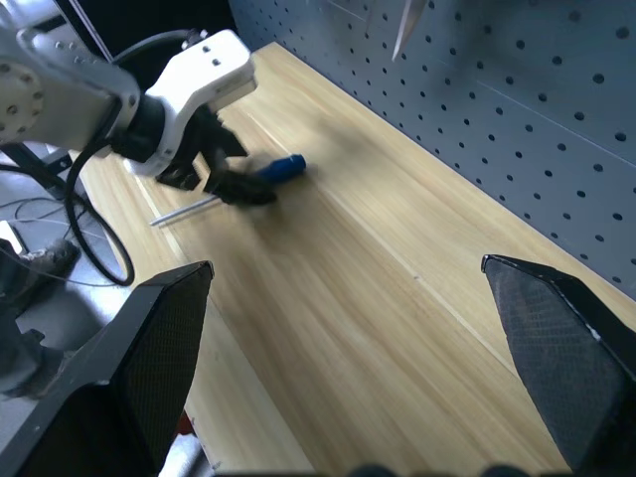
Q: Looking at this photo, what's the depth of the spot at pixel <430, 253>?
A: 32.5 centimeters
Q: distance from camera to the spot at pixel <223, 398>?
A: 29.1 centimeters
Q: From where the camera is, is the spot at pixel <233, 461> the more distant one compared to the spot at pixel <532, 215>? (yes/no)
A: no
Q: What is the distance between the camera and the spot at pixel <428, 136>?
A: 36.7 centimeters
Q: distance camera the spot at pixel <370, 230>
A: 34.9 centimeters
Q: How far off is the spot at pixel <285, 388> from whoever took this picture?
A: 28.8 centimeters
